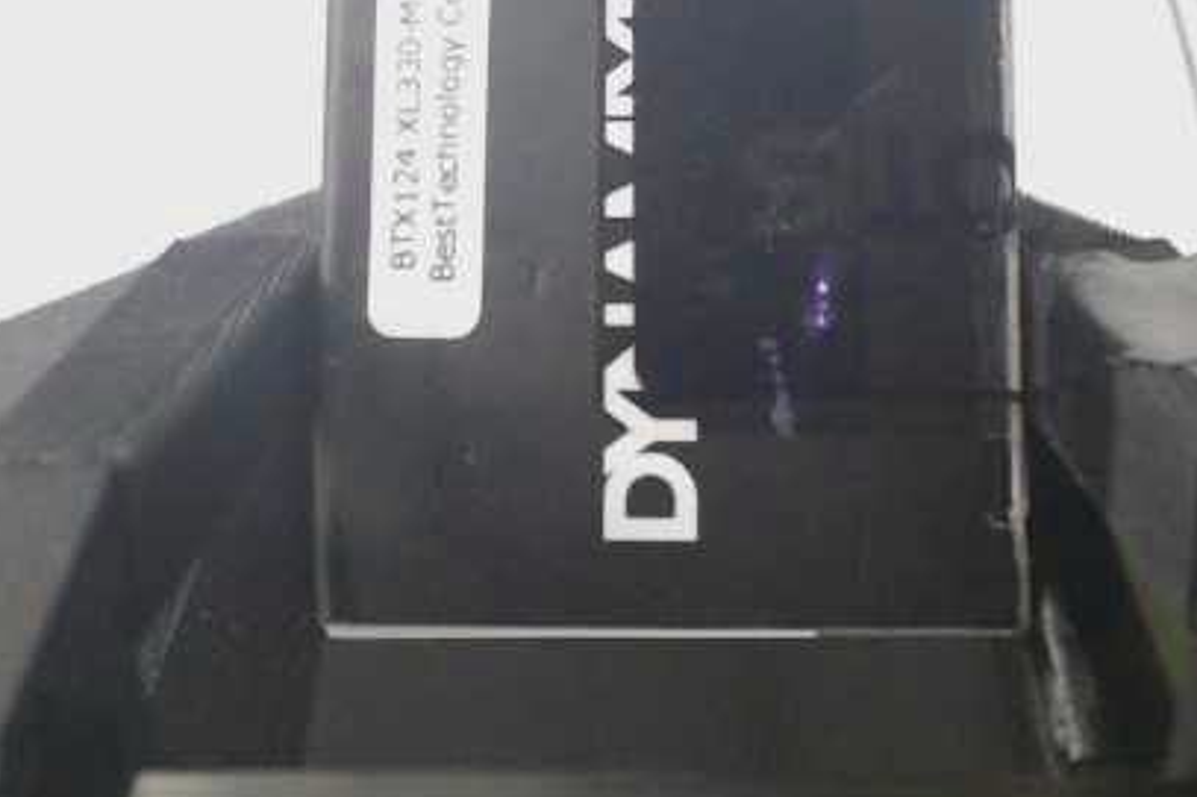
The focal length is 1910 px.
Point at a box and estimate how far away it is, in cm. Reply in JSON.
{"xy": [669, 327], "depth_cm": 12.5}
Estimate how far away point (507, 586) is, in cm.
12.4
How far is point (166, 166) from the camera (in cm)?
24.2
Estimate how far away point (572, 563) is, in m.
0.123
